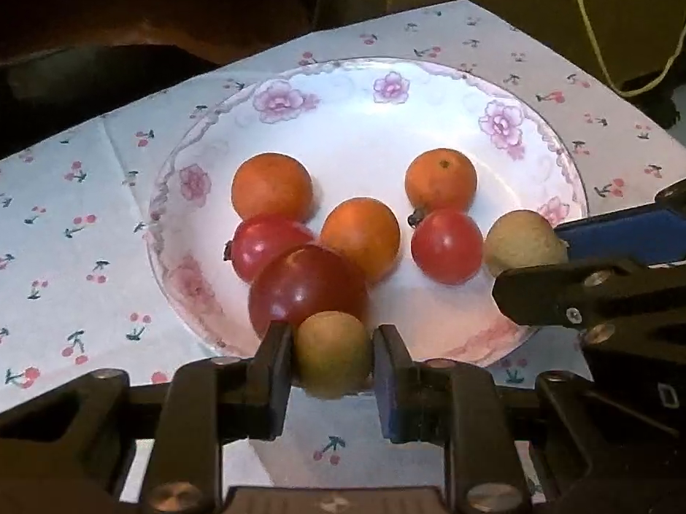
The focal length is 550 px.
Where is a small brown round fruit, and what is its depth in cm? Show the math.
Pixel: (333, 353)
Edges: (330, 311), (337, 398)
Size in pixels = √((337 − 330)² + (398 − 311)²) = 87 px
Physical size ≈ 2.5 cm
Depth = focal length × physical size ÷ size in pixels = 550 × 2.5 ÷ 87 = 15.8 cm
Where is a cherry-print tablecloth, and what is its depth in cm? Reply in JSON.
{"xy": [1, 229], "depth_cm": 26.4}
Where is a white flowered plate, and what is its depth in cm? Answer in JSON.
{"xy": [476, 90], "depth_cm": 26.3}
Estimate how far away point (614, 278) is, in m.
0.118
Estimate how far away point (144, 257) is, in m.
0.248
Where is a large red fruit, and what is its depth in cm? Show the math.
Pixel: (304, 291)
Edges: (249, 292), (363, 277)
Size in pixels = √((363 − 249)² + (292 − 277)²) = 115 px
Physical size ≈ 3.9 cm
Depth = focal length × physical size ÷ size in pixels = 550 × 3.9 ÷ 115 = 18.7 cm
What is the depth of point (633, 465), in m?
0.059
